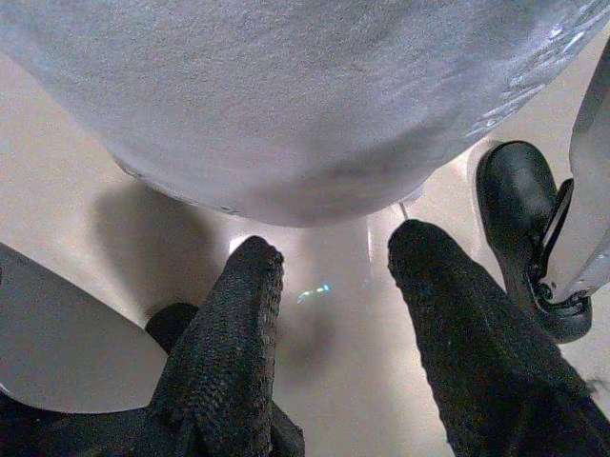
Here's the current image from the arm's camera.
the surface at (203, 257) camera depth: 48.0 centimetres
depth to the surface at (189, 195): 23.4 centimetres
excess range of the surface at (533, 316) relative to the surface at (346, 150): 27.5 centimetres
